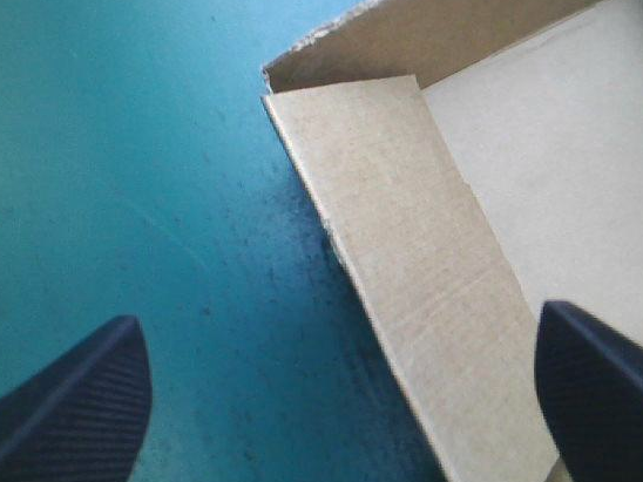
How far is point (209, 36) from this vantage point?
1.021 feet

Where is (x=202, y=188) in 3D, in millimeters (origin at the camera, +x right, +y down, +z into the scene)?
(-64, -28, 311)

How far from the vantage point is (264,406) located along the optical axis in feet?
1.00

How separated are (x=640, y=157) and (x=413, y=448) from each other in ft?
0.62

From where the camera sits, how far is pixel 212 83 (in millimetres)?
311

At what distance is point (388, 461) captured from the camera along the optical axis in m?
0.30

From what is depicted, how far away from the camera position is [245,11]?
310 mm

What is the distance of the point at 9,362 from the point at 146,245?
92 millimetres

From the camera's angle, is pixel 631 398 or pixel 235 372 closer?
pixel 631 398

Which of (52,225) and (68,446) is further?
(52,225)

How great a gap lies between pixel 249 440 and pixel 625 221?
0.22m

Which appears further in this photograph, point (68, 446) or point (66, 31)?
point (66, 31)

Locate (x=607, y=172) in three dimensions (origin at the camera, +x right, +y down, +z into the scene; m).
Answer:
(0.148, -0.035, 0.298)

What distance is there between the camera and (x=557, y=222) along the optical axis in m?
0.30

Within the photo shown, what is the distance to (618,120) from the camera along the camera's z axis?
29.8 centimetres

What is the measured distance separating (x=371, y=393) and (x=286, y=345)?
0.05m

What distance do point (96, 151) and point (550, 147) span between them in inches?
9.50

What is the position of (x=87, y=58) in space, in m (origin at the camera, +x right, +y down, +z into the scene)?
(-0.127, -0.100, 0.315)

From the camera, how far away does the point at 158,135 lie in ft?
1.02

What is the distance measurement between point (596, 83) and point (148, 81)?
23.9 cm

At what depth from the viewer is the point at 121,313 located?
1.021 ft
